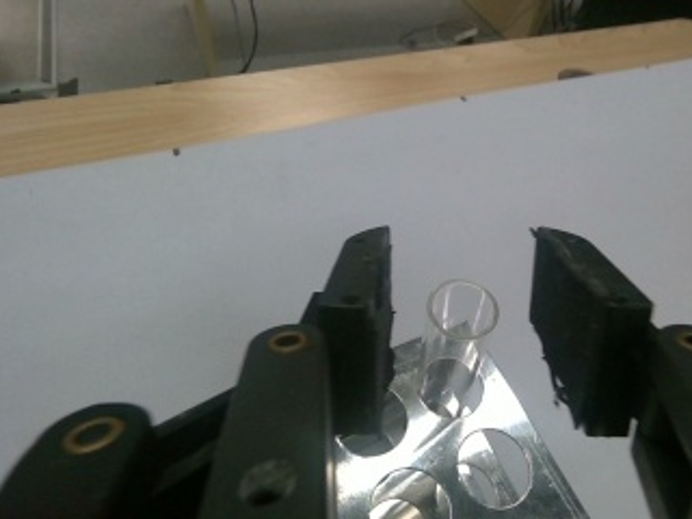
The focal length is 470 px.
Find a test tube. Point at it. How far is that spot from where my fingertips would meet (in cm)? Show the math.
Where the fingertips would meet: pixel (457, 286), depth: about 11.2 cm
Test tube: pixel (461, 301), depth: about 10.1 cm
Ahead = object depth - fingertip depth = 10.1 - 11.2 = -1.1 cm
Right of the fingertips: about 0.0 cm
Down from the fingertips: about 0.3 cm
Distance = sqrt(ahead^2 + right^2 + down^2) = sqrt((-1.1)^2 + 0.0^2 + 0.3^2) = 1.1 cm
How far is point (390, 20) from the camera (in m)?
1.834
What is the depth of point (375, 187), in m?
0.277
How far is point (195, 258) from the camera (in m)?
0.226
